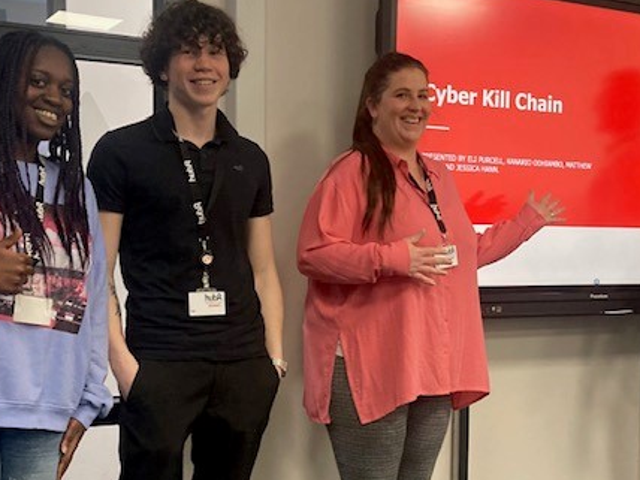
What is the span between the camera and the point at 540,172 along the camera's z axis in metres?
2.71

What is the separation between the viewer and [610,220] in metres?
2.84

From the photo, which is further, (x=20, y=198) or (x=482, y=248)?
(x=482, y=248)

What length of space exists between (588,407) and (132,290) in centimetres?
193

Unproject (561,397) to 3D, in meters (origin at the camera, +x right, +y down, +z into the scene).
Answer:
(0.92, 0.60, 2.88)

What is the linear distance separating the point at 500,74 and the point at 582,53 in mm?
370

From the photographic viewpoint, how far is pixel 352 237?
2010 mm

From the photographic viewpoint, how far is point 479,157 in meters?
2.61

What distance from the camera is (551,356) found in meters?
2.85

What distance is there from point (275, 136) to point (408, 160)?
1.64 feet

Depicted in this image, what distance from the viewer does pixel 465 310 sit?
6.71 feet

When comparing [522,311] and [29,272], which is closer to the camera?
[29,272]

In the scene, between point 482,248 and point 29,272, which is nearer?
point 29,272

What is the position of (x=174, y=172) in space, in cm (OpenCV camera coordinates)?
(-33, -15, 177)

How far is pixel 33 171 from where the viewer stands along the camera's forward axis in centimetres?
145

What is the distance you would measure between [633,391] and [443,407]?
1354 mm

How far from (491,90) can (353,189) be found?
876mm

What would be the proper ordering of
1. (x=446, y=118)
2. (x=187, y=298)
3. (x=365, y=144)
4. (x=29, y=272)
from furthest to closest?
(x=446, y=118) > (x=365, y=144) > (x=187, y=298) > (x=29, y=272)

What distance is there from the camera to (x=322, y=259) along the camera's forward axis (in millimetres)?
1927

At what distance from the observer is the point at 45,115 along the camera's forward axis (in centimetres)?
142

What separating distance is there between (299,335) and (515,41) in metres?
1.26

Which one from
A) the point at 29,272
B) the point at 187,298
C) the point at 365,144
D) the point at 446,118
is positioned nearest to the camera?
the point at 29,272

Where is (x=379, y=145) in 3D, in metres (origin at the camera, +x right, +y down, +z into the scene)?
(0.16, -0.25, 2.07)
